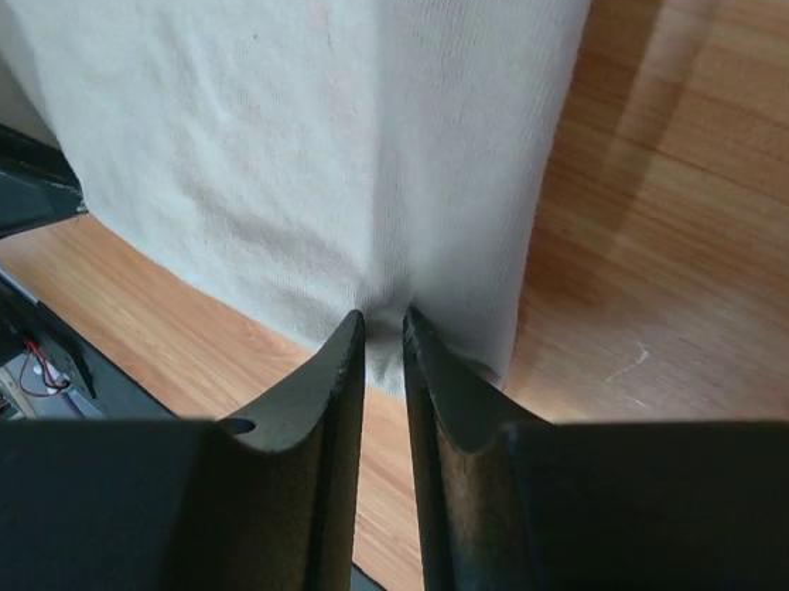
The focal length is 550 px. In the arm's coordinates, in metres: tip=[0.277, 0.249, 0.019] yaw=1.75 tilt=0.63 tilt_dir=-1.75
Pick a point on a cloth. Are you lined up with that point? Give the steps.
Cloth: at (306, 103)
Going straight down, the gripper lands at: (385, 324)
Gap right in the image ≈ -0.021 m
Gap up in the image ≈ 0.059 m
Image right, in the arm's axes = (cos(yaw), sin(yaw)) = (cos(1.75), sin(1.75)) = (-0.178, 0.984)
Image up, in the arm's axes = (-sin(yaw), cos(yaw)) = (-0.984, -0.178)
Move = gap right × image right + gap up × image up = -0.021 × (-0.178, 0.984) + 0.059 × (-0.984, -0.178) = (-0.054, -0.031) m
Target = tip + move = (0.277, 0.249) + (-0.054, -0.031) = (0.223, 0.218) m
Length of the move = √((-0.054)² + (-0.031)²) = 0.062 m
Lined up (within 0.02 m)? 0.062 ≥ 0.02, so no
